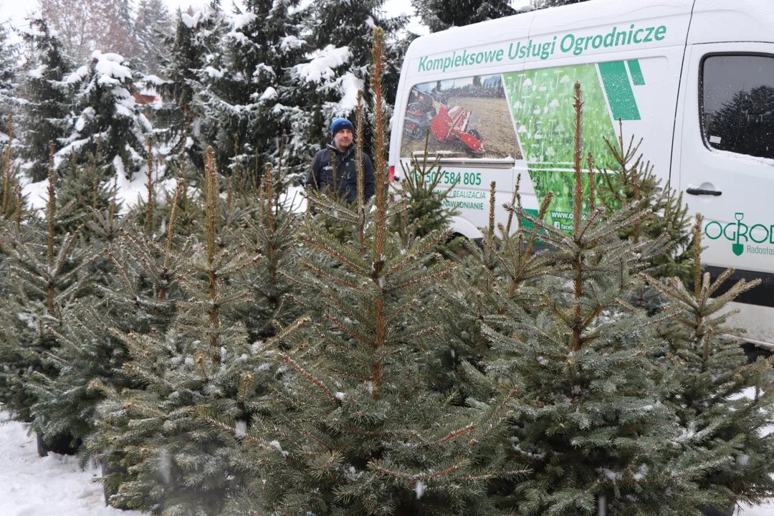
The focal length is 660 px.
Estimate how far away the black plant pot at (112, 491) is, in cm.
354.9
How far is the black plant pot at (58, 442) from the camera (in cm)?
434.0
